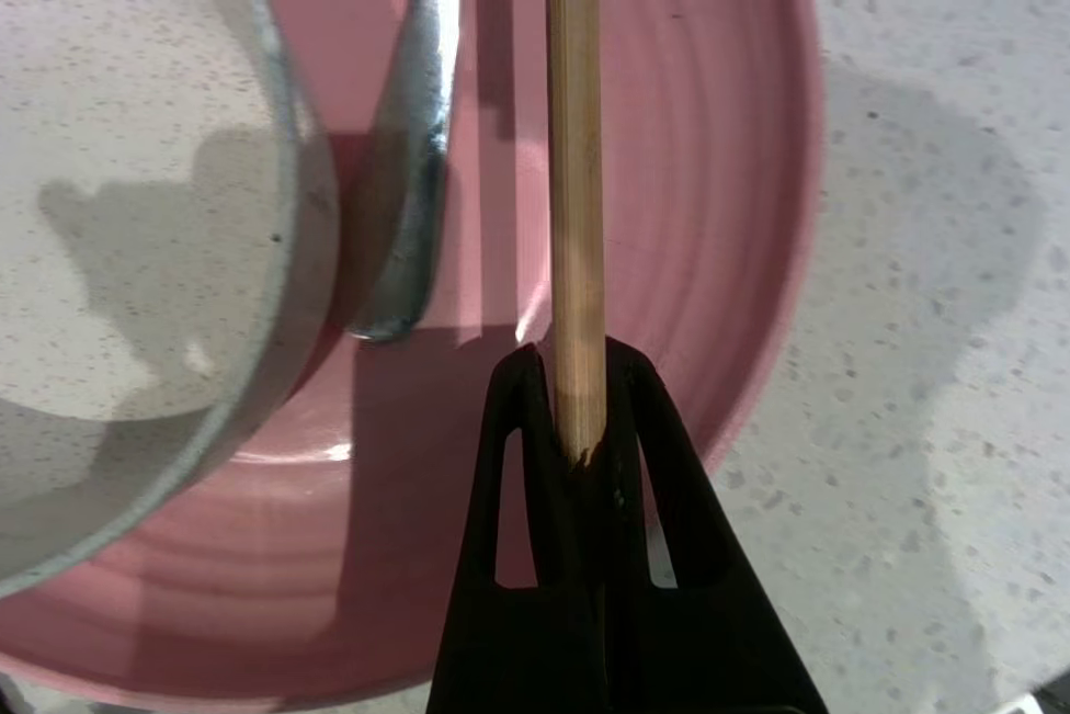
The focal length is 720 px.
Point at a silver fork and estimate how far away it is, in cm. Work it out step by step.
Pixel: (410, 197)
Edge pixels: (365, 167), (446, 174)
Size in the image = √((446 - 365)² + (174 - 167)²) = 81 px
Real size ≈ 1.7 cm
Depth = focal length × real size / size in the image = 720 × 1.7 / 81 = 15.1 cm
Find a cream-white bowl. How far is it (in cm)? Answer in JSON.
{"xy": [32, 275], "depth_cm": 14.5}
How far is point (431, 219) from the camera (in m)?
0.142
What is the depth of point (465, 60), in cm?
14.6
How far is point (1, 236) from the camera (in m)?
0.144
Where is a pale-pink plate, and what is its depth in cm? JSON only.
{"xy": [714, 218], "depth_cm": 13.8}
